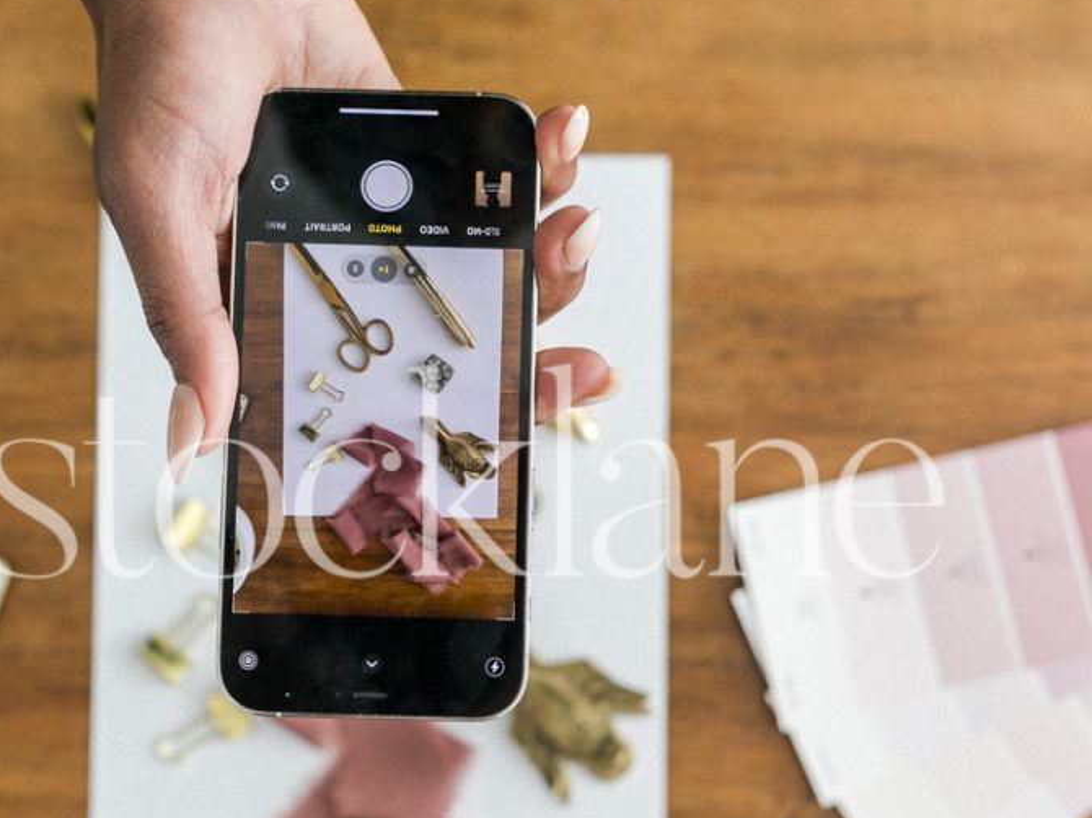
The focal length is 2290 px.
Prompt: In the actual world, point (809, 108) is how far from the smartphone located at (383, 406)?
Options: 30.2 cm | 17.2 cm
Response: 17.2 cm

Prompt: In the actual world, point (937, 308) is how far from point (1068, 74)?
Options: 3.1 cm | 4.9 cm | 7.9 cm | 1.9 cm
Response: 7.9 cm

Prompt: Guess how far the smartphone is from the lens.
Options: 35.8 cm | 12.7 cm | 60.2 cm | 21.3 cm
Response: 60.2 cm

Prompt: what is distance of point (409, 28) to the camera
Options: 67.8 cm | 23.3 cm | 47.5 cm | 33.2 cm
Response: 67.8 cm

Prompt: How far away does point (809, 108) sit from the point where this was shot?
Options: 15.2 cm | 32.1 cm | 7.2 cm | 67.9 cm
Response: 67.9 cm

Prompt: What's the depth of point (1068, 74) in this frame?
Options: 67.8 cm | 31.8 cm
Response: 67.8 cm

